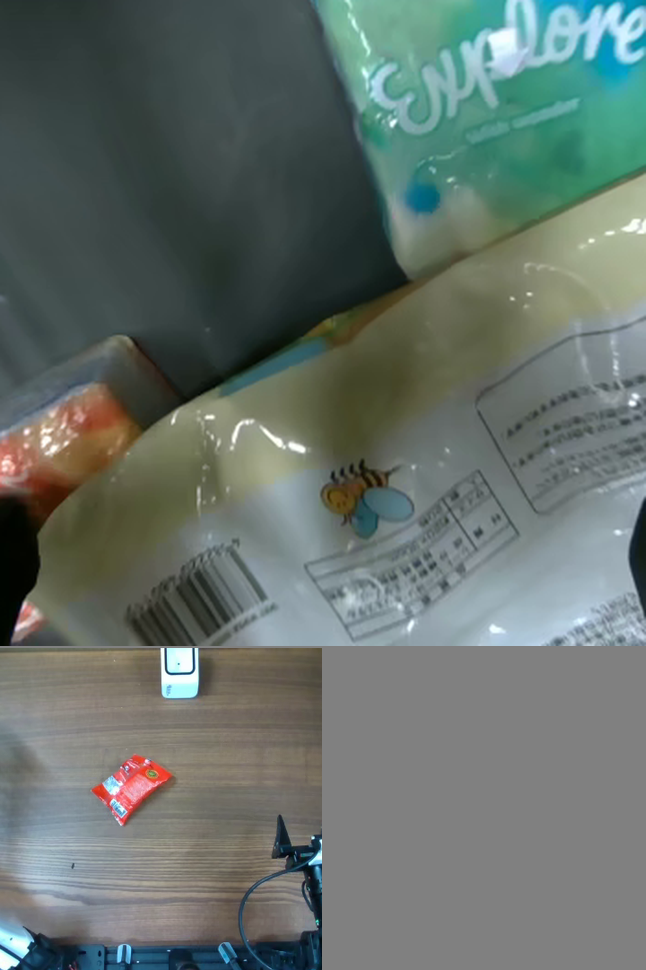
Input: Where does the yellow packet located at 536,445 sit, left or right, with respect to the gripper?
Output: right
Input: Give the depth of the yellow packet located at 536,445 relative to the camera. Roughly is fine.
Output: 128 millimeters
